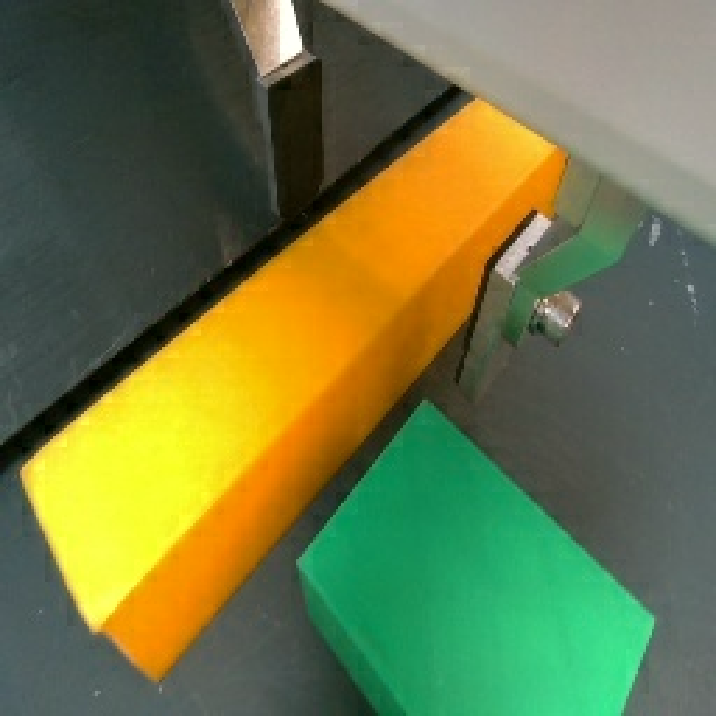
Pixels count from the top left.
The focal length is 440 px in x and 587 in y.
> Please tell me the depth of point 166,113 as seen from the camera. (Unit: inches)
I'd say 6.2 in.
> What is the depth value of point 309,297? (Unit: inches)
The depth is 4.8 in.
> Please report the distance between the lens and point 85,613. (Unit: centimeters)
That's 8.2 cm.
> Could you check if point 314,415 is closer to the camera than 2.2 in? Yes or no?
No
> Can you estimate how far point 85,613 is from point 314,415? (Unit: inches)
Straight line: 2.2 in.
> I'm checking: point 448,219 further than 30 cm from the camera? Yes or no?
No
